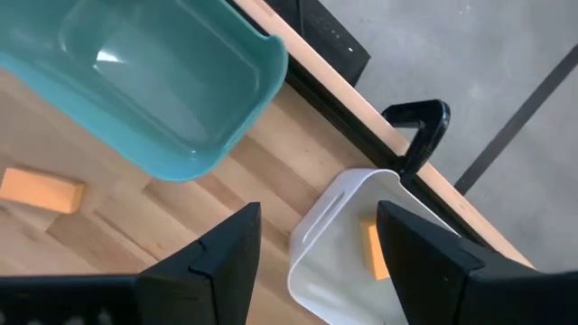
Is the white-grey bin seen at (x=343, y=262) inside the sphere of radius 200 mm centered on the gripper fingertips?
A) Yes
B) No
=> B) No
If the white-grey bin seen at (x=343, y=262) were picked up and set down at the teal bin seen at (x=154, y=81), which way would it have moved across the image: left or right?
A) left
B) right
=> A) left
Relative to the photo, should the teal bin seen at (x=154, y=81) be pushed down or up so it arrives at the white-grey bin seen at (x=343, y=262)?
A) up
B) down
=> B) down
